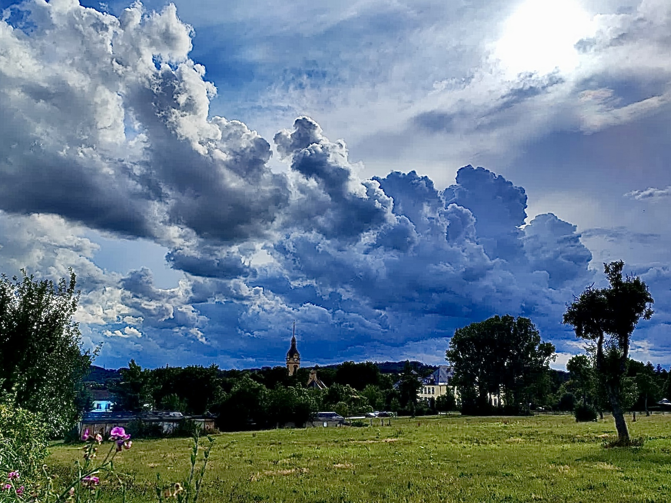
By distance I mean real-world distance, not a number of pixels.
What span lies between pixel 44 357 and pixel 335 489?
12008 mm

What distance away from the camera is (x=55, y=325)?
21635 millimetres

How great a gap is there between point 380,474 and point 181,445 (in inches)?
1019

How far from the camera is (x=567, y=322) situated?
102 ft

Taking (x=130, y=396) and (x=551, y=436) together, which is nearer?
(x=551, y=436)

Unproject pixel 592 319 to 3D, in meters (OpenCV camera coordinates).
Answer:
(13.99, 3.69, 30.21)

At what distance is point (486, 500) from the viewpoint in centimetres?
1552

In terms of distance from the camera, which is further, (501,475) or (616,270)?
(616,270)

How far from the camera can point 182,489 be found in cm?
412

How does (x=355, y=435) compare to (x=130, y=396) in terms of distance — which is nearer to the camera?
(x=355, y=435)

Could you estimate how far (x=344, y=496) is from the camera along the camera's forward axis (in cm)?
1659

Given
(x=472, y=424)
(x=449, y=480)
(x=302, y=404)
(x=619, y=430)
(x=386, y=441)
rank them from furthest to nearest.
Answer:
(x=302, y=404) → (x=472, y=424) → (x=386, y=441) → (x=619, y=430) → (x=449, y=480)

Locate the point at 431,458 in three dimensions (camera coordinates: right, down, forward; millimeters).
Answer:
(4444, 9655, 25619)

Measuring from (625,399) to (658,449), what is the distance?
11.4ft

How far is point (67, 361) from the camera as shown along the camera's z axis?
21707 millimetres

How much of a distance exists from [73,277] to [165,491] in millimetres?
20100

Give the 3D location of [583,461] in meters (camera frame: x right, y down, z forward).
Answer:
(10.20, 8.68, 22.85)

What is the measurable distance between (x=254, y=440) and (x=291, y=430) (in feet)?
45.0

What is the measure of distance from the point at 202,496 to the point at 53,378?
7716 mm

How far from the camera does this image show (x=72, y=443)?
53.3 m

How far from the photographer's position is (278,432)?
5348 cm

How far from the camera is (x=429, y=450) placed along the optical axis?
1160 inches

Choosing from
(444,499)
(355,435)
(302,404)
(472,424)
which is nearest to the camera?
(444,499)
